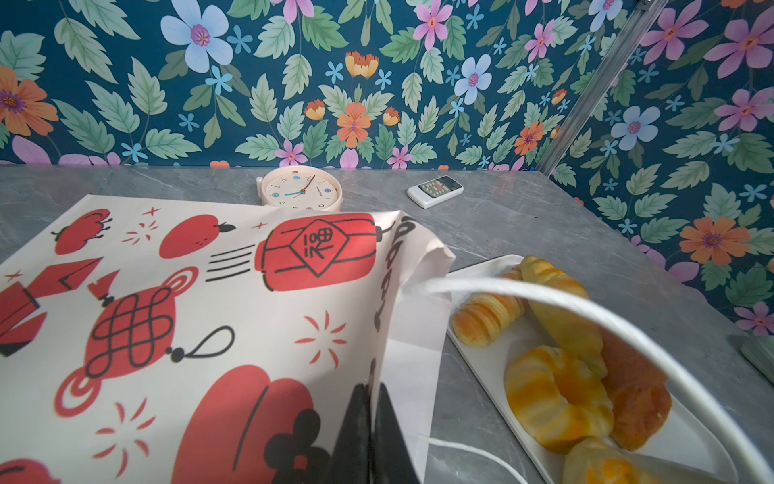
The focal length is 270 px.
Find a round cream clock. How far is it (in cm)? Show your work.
Location: (294, 187)
Edges: (256, 183), (341, 190)
Size in pixels = √((341 - 256)² + (190 - 183)²) = 85 px
Real size ≈ 12.8 cm
Depth = focal length · real size / size in pixels = 270 · 12.8 / 85 = 40.7 cm
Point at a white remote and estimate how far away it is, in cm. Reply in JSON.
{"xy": [436, 190], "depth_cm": 54.4}
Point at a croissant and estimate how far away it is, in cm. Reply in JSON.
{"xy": [490, 313], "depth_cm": 32.4}
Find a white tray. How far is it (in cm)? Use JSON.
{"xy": [683, 442], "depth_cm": 29.4}
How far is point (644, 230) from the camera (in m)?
0.610
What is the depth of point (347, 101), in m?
0.513
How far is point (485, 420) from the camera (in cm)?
27.1
